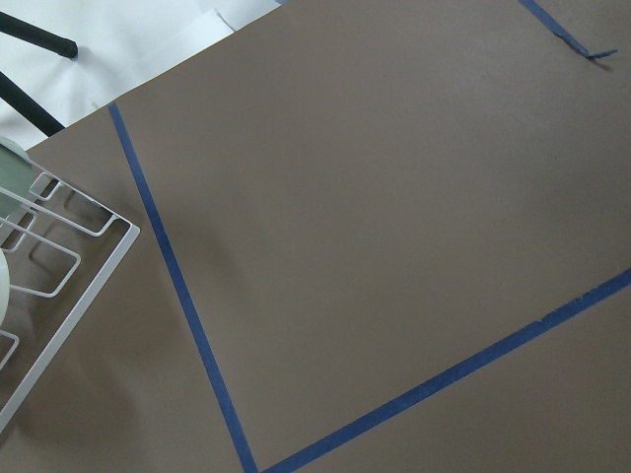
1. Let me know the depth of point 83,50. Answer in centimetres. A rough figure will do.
around 67 centimetres
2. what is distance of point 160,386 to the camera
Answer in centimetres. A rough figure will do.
around 37 centimetres
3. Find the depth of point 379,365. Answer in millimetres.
around 341 millimetres
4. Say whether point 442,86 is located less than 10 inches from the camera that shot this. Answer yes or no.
no
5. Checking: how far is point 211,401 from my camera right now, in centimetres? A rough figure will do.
around 36 centimetres
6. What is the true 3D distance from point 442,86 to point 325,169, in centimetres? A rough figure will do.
around 13 centimetres
